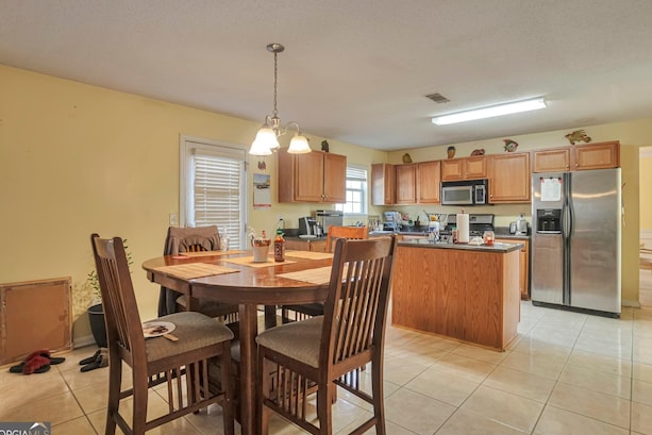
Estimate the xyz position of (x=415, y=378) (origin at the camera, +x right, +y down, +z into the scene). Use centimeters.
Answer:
(63, 114, 244)

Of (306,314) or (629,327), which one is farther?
(629,327)

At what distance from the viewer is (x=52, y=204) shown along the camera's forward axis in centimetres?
289

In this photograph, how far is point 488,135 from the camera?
5126 mm

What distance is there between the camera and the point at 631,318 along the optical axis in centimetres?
389

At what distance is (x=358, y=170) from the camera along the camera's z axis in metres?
6.04

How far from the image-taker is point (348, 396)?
87.2 inches

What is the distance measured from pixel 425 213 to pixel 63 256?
17.2ft

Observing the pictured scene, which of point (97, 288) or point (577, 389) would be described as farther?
point (97, 288)

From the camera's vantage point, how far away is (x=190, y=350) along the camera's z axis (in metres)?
1.56

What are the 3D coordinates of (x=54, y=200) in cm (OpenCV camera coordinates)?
(-229, -14, 290)

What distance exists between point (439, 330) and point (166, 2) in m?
3.26

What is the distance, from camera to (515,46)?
94.1 inches

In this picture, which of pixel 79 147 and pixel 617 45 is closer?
pixel 617 45

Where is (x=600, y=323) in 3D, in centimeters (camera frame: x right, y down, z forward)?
(293, 114, 371)

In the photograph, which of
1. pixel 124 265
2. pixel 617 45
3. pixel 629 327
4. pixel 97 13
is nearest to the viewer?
pixel 124 265

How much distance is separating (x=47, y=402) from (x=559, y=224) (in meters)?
5.18

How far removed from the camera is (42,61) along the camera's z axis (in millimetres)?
2578

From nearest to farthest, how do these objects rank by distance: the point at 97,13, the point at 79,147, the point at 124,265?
the point at 124,265 < the point at 97,13 < the point at 79,147

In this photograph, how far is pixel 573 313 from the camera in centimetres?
412

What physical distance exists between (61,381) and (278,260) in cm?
176

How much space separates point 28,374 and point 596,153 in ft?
19.7

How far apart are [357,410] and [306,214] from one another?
336cm
